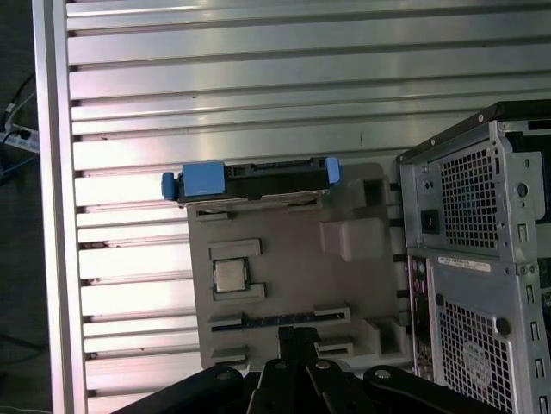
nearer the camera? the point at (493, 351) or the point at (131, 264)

the point at (493, 351)

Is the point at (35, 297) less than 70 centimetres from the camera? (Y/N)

N

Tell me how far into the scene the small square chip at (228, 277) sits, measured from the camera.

approximately 35.7 centimetres

